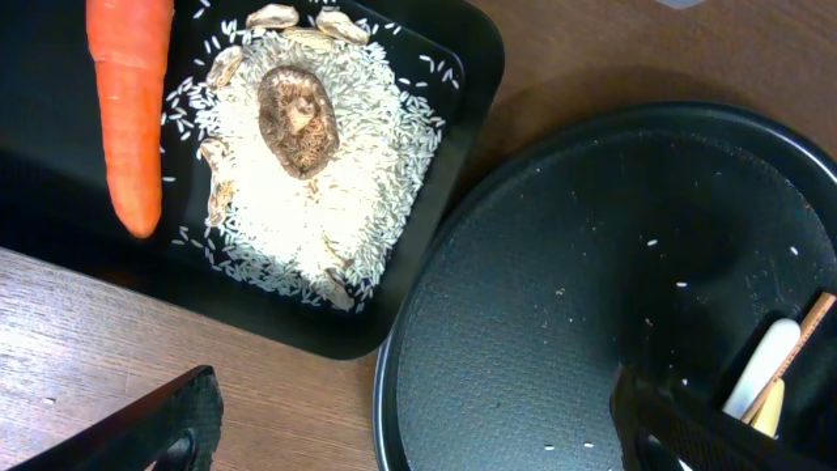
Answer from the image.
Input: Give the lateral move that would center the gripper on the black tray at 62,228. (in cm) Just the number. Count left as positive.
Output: +18.7
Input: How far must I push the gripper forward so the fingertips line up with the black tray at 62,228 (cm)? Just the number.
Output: 12.9
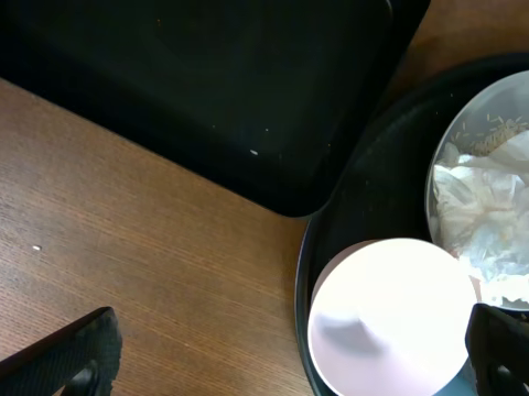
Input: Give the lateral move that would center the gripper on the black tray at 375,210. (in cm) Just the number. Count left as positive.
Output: -6.2
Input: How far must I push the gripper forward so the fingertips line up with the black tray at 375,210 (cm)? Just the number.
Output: 17.4
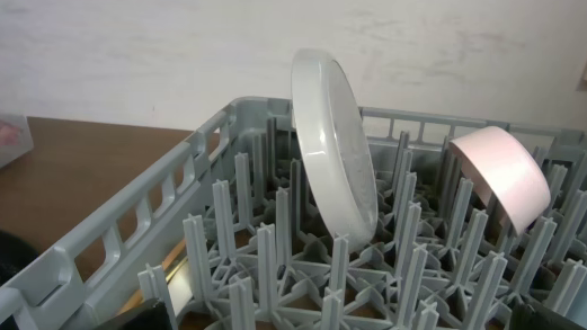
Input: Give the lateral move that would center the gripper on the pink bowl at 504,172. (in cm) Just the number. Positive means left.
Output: -14.6
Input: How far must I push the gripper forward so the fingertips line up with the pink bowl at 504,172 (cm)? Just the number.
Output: 23.4
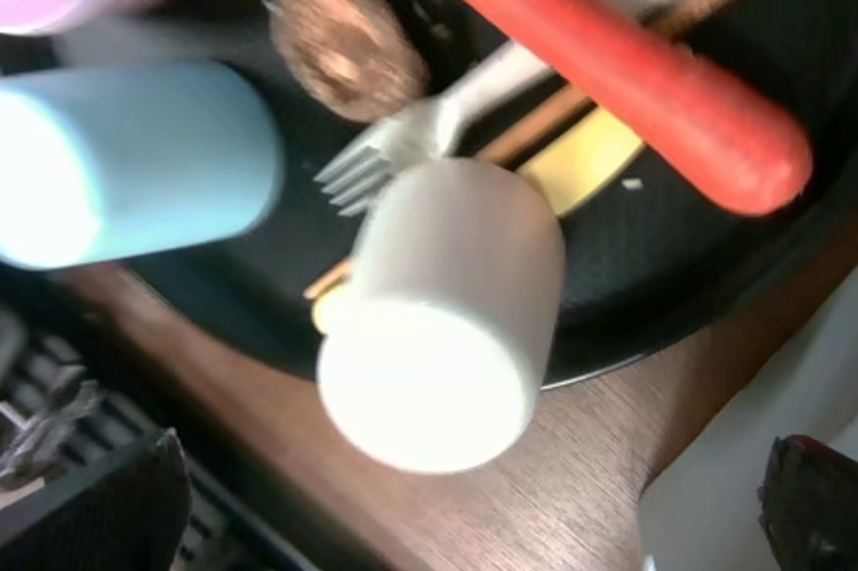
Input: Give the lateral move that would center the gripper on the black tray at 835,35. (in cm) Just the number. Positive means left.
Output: -11.0
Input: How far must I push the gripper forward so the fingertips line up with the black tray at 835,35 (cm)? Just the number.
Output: 13.0
